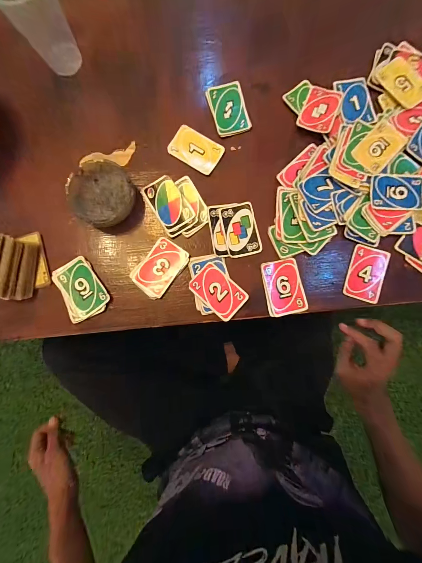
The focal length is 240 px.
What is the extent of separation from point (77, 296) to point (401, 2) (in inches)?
30.30

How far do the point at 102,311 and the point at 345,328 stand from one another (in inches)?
14.73

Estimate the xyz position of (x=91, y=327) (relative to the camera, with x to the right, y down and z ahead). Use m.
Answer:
(-0.184, 0.071, 0.367)

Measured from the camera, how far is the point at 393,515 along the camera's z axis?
1.158 ft

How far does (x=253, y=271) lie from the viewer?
377 mm

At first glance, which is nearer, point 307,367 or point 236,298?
point 236,298

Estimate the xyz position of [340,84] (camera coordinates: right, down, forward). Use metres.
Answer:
(0.214, -0.324, 0.391)

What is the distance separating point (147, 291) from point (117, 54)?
41.1 cm

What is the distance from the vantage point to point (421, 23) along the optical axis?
0.427 metres

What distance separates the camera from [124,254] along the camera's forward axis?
0.377 metres

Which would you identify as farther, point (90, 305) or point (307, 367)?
point (307, 367)

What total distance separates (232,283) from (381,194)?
271mm

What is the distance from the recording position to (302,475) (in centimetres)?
34.2

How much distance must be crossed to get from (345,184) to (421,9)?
0.375m

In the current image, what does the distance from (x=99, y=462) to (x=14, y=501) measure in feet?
0.847

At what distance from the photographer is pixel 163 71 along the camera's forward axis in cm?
40.3

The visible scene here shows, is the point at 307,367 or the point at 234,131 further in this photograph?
the point at 307,367

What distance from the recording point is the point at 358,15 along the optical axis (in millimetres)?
460

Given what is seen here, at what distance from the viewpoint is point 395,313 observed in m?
0.650

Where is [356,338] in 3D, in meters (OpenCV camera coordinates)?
(0.216, 0.085, 0.352)

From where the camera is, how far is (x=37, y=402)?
0.656 metres
